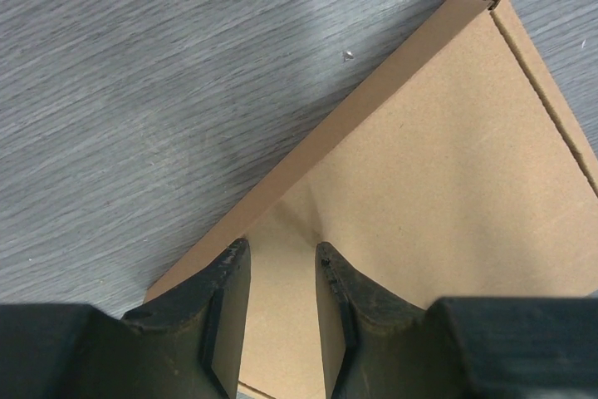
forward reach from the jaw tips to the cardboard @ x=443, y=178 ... 1.7cm
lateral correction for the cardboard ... right
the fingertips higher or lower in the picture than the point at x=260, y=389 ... higher
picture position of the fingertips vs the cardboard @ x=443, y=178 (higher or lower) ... lower
